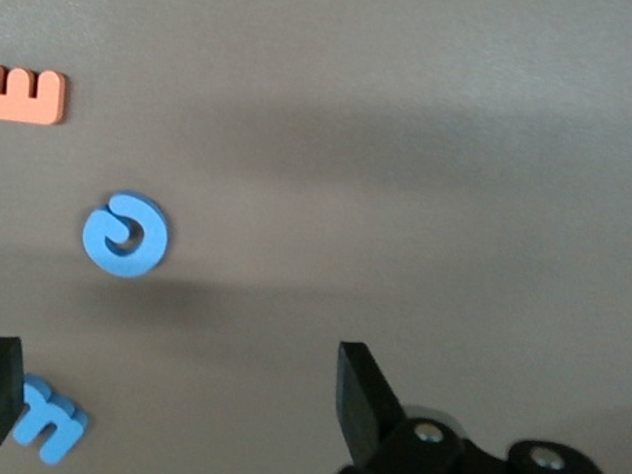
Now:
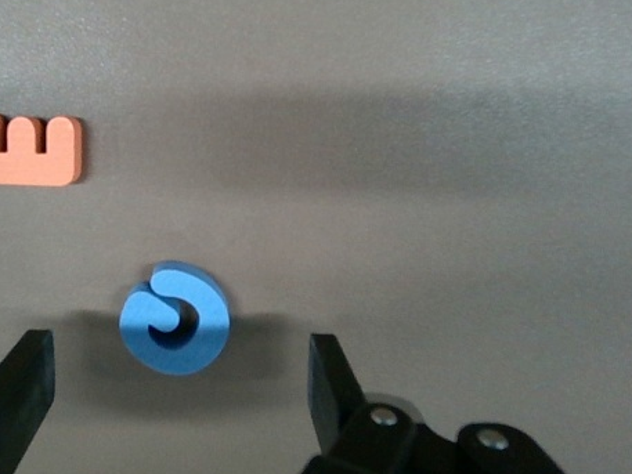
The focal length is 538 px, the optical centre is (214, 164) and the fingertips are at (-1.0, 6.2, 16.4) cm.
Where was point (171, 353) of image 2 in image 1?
[121, 259]
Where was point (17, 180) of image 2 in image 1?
[12, 117]
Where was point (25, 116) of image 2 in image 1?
[22, 68]
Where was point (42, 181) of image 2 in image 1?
[31, 119]
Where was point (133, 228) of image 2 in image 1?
[99, 162]
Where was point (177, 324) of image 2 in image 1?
[127, 237]
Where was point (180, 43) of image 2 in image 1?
[147, 23]
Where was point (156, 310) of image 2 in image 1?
[112, 225]
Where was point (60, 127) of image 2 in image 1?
[49, 80]
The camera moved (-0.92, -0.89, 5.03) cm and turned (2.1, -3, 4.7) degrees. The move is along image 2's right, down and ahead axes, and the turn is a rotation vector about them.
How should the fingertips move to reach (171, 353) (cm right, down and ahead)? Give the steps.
Same point in image 1: (121, 259)
Lens distortion: small
Without the rotation = (121, 259) rotated by (-2.1, 3, -4.7) degrees = (158, 285)
Parallax in y = 285 - 353 = -68 px
Pixels from centre = 285 - 164 = 121 px
Depth = (focal length * move down - pixels from centre * move ahead) / parallax = (538 * (-0.89) - 121 * 5.03) / (-68) = (-478.82 - 608.63) / (-68) = -1087.45 / (-68) = 16.0 cm
Right of the camera = (x - centre x) * depth / focal length = (171 - 214) * 16.0 / 538 = -1.3 cm
Down from the camera = (y - centre y) * depth / focal length = (353 - 164) * 16.0 / 538 = 5.6 cm
Offset = (right, down, depth) - fingertips = (-1.3, 5.6, 16.0) - (-1.0, 6.2, 16.4) = (-0.3, -0.6, -0.4) cm
Would the fingertips close on that exact spot? yes
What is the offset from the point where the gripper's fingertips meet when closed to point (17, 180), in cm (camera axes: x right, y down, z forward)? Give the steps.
Same point in image 1: (12, 117)
Lens distortion: small
Without the rotation = (12, 117) rotated by (-2.1, 3, -4.7) degrees = (42, 153)
Parallax in y = 153 - 180 = -27 px
Pixels from centre = 153 - 164 = -11 px
Depth = (focal length * move down - pixels from centre * move ahead) / parallax = (538 * (-0.89) - (-11) * 5.03) / (-27) = (-478.82 - (-55.33)) / (-27) = -423.49 / (-27) = 15.7 cm
Right of the camera = (x - centre x) * depth / focal length = (17 - 214) * 15.7 / 538 = -5.7 cm
Down from the camera = (y - centre y) * depth / focal length = (180 - 164) * 15.7 / 538 = 0.5 cm
Offset = (right, down, depth) - fingertips = (-5.7, 0.5, 15.7) - (-1.0, 6.2, 16.4) = (-4.7, -5.7, -0.7) cm
Would the fingertips close on that exact spot? no
